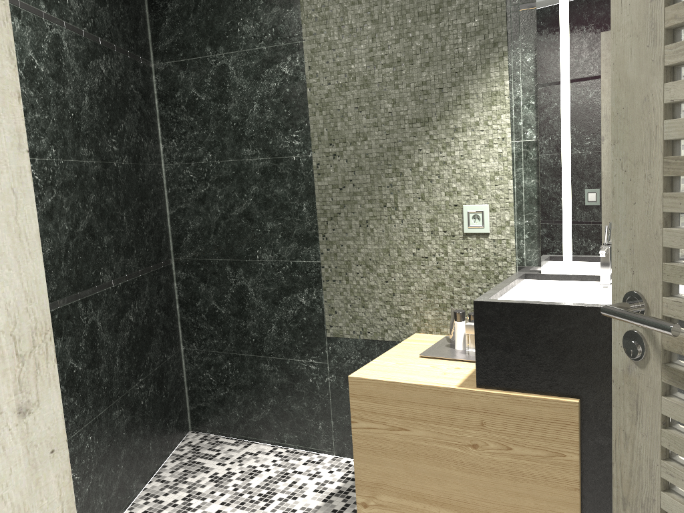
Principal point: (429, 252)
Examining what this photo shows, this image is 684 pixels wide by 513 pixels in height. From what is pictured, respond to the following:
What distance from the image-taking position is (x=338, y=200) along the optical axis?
2.95m

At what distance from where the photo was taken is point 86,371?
246 centimetres

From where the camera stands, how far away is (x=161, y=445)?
125 inches

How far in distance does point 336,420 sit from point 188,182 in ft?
5.19

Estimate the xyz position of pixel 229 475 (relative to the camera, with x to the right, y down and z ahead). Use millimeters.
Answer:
(-1039, 1161, 3027)

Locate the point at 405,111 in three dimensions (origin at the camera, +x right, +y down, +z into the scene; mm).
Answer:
(-114, -662, 2743)

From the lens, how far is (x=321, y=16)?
9.33 feet

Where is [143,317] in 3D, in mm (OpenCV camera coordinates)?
(-1488, 341, 3040)

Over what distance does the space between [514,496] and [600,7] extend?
1894mm

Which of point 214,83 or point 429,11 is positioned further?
point 214,83

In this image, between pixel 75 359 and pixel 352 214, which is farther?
pixel 352 214

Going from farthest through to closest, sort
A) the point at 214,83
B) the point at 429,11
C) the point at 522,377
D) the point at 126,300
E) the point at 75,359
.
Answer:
the point at 214,83 → the point at 126,300 → the point at 429,11 → the point at 75,359 → the point at 522,377

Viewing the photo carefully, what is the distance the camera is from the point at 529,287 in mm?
2450

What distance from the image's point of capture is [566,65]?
2.39 metres

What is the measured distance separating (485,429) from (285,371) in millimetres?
1520

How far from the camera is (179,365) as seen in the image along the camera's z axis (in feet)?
11.4

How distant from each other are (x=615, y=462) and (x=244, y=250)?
248cm

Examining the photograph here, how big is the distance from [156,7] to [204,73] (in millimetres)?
492

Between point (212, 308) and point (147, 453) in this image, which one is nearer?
point (147, 453)

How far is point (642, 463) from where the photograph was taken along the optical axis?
1.20 metres

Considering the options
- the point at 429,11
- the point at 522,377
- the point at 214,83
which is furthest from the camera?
the point at 214,83

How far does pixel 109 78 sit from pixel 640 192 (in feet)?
8.74

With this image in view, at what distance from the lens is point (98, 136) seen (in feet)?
8.75
